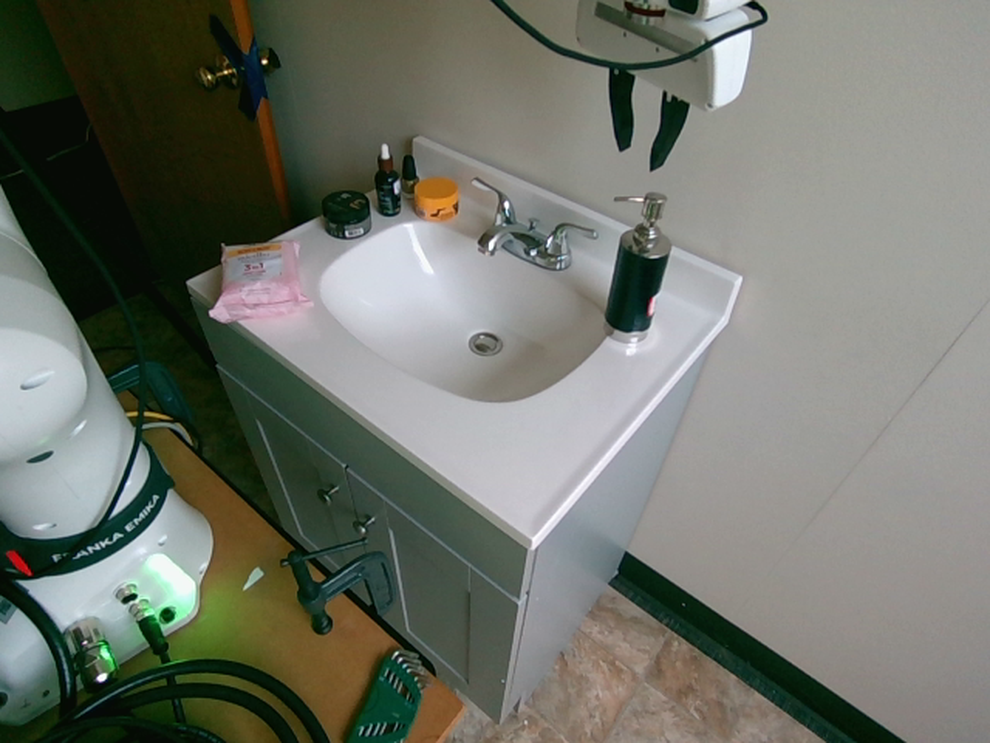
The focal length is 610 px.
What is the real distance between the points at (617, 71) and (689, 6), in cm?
13.9
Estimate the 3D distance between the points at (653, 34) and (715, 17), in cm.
8.1
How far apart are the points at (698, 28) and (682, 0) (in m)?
0.03
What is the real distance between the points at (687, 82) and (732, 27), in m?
0.06
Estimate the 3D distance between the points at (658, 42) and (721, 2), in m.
0.08
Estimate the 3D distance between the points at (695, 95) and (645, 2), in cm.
9.1
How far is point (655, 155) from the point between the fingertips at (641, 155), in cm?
3.8
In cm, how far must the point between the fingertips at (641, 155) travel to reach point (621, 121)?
4.4
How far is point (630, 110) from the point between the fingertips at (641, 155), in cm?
4.9
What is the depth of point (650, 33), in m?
0.57
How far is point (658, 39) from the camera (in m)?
0.56
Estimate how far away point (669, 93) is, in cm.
58.9
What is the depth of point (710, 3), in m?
0.48
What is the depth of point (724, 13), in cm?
49.4
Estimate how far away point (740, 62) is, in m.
0.52
